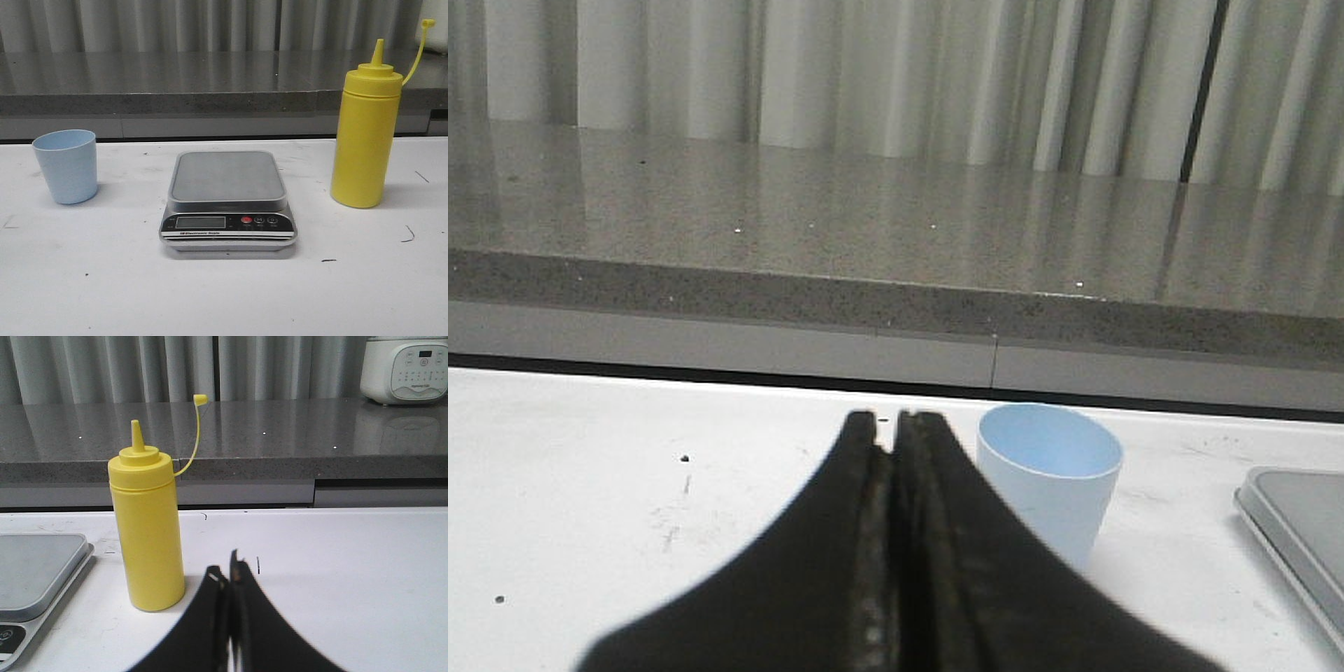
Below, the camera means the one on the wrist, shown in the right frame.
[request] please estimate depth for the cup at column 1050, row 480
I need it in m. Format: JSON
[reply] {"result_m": 0.36}
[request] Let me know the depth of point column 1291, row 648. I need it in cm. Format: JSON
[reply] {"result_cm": 38}
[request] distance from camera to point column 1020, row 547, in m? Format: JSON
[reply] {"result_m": 0.08}
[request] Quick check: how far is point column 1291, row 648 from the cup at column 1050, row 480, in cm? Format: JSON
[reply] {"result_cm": 15}
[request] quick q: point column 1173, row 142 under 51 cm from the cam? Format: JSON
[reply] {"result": false}
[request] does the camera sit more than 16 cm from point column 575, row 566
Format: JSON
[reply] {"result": true}
